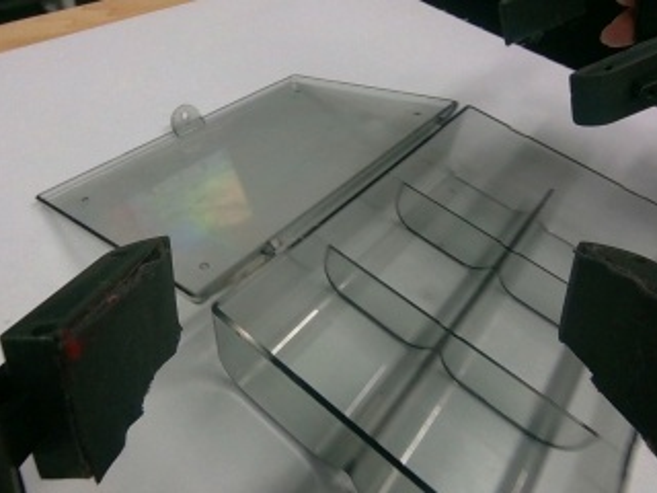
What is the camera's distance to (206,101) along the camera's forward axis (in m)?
0.286

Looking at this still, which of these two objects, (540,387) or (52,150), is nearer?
(540,387)

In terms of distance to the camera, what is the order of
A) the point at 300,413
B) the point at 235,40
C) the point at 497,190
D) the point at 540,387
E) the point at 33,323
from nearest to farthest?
the point at 33,323, the point at 300,413, the point at 540,387, the point at 497,190, the point at 235,40

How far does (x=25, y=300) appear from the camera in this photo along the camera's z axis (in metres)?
0.177

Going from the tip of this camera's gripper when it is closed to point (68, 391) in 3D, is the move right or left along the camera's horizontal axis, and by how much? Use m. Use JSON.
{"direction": "left", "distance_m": 0.045}

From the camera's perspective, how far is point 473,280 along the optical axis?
21.6 centimetres

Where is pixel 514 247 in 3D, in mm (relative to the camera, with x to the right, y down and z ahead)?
(99, 1, 237)

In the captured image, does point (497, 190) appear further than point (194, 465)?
Yes

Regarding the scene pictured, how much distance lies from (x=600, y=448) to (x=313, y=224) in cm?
14.2

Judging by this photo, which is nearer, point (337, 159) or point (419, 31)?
point (337, 159)

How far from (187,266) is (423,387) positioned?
0.374 feet

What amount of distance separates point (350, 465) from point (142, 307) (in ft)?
0.319

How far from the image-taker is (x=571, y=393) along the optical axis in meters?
0.186

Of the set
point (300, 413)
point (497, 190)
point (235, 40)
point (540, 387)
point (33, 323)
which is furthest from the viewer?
point (235, 40)

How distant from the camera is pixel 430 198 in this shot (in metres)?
0.252

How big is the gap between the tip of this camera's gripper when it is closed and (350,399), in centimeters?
7.6

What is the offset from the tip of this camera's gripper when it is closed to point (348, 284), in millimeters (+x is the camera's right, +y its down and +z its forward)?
(-1, 11, 88)

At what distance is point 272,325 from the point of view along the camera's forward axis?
182mm

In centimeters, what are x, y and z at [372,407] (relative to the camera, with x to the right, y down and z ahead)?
(1.7, 6.1, 16.8)

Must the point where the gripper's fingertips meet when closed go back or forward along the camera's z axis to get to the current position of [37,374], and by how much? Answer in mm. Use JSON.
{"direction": "back", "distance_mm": 54}

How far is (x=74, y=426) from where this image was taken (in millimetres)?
61

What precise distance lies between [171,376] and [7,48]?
0.985 ft

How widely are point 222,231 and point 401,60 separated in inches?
9.23

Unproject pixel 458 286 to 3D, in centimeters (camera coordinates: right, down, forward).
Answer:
(6.2, 1.9, 21.2)

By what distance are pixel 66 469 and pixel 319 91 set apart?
11.35 inches

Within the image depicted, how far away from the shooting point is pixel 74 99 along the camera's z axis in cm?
26.6

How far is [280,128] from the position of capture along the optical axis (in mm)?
276
